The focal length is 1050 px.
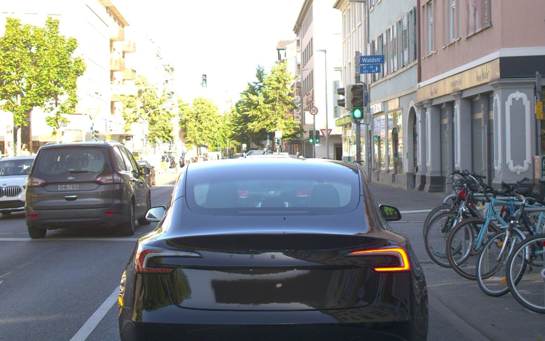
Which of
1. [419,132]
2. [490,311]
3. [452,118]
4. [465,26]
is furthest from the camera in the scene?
[419,132]

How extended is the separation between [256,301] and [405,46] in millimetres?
39777

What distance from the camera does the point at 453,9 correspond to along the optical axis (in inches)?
1355

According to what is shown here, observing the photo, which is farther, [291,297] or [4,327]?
[4,327]

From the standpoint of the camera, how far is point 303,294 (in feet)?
18.3

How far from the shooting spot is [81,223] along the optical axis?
1760 cm

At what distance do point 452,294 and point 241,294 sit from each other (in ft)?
19.1

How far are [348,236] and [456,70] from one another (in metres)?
28.8

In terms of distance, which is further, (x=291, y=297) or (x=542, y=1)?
(x=542, y=1)

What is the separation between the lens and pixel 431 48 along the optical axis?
38.3m

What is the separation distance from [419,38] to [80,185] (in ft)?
85.1

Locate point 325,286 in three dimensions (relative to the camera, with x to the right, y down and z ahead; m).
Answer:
(0.28, 0.61, 5.61)

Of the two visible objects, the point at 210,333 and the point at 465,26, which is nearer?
the point at 210,333

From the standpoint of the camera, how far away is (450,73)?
3428 centimetres

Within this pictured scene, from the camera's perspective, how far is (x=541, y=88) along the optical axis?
26364 millimetres

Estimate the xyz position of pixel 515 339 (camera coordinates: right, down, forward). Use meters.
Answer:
(1.94, 1.34, 8.41)

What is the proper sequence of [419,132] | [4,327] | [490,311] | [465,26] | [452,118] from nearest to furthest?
1. [4,327]
2. [490,311]
3. [465,26]
4. [452,118]
5. [419,132]

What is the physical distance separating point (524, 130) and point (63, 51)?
2365 cm

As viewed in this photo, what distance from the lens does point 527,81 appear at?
26380 mm

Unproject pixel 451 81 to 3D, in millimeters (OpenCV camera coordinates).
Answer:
(5840, -2895, 34211)

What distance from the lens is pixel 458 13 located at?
33.6m

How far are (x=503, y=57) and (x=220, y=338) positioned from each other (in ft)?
74.8

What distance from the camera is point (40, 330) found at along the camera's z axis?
29.6 feet
